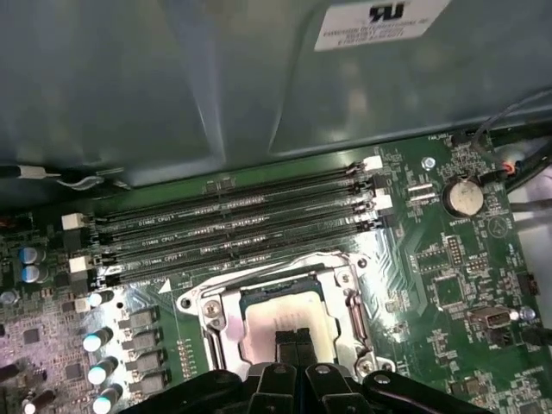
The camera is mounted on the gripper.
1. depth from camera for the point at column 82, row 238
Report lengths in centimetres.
Depth: 15.6 cm.
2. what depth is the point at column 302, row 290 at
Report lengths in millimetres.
I'd estimate 174 mm.
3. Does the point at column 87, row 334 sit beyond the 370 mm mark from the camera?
no
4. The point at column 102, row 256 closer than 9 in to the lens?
yes
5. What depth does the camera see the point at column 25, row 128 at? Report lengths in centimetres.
The point at column 25, row 128 sits about 10.0 cm away.
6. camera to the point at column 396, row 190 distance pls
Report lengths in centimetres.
Approximately 19.2 cm.
